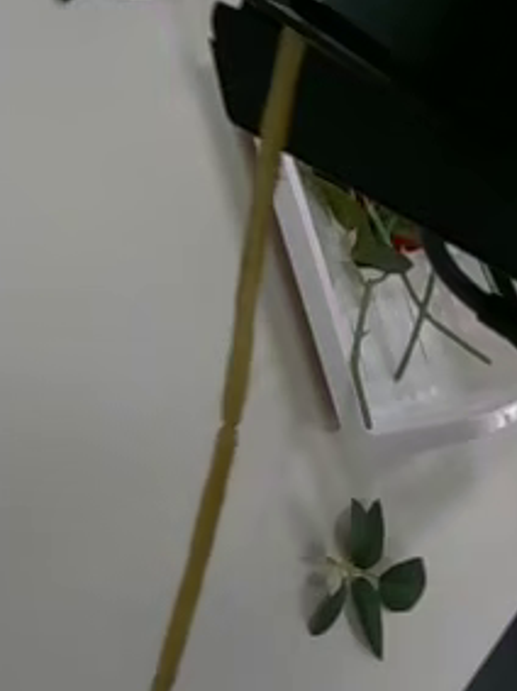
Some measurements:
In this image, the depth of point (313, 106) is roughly 16 cm.
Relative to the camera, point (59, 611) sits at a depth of 50 cm.
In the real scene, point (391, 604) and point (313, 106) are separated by 61 cm, point to point.
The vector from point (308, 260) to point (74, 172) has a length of 19 cm.
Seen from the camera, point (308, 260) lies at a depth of 71 cm.
